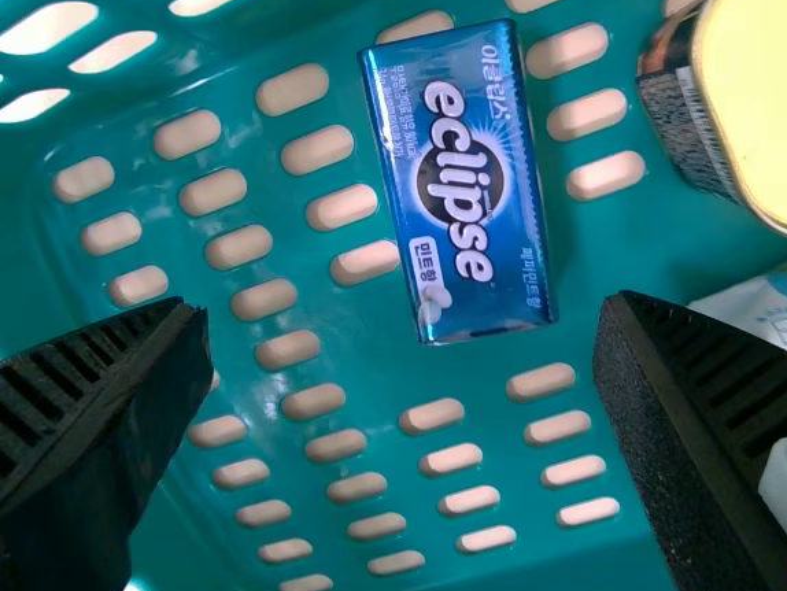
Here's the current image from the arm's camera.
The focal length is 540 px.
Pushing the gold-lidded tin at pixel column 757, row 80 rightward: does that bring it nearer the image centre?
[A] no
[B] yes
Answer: A
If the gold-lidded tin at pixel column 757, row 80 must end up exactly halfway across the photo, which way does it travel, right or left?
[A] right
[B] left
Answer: B
